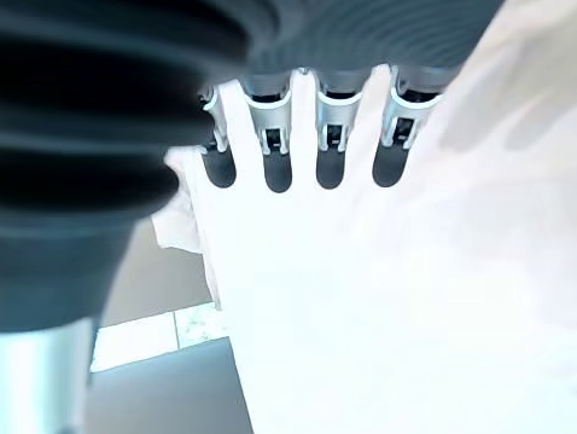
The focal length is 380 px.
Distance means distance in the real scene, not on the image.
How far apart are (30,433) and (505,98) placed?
0.261 metres

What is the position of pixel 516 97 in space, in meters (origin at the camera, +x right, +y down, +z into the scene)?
(0.128, -0.067, 0.226)

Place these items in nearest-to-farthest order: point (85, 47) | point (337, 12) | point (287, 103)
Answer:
1. point (85, 47)
2. point (337, 12)
3. point (287, 103)

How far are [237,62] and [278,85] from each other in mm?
71

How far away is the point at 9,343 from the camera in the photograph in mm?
61

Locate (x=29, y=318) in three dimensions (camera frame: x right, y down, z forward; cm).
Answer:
(-4.3, 1.7, 6.1)

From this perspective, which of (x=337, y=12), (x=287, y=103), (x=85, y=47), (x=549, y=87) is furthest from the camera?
(x=549, y=87)

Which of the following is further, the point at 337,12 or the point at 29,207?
the point at 337,12

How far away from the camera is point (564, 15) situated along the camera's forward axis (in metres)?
0.226

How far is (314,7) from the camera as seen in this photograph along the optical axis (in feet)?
0.223

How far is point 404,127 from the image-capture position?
14.9 cm

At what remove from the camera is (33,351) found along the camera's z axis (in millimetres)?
64

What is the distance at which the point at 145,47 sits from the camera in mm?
53

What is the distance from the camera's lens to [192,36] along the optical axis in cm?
5.5

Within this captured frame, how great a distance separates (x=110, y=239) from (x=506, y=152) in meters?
0.225

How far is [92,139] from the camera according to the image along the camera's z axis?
0.052 m

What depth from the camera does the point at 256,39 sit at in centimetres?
6.8

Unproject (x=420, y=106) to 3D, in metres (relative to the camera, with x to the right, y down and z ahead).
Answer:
(0.045, -0.037, 0.135)

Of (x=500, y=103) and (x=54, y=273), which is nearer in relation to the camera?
(x=54, y=273)

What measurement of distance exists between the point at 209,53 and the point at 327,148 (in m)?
0.114

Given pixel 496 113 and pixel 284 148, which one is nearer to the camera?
pixel 284 148

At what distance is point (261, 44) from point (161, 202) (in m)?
0.034

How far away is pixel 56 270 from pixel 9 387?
0.026m
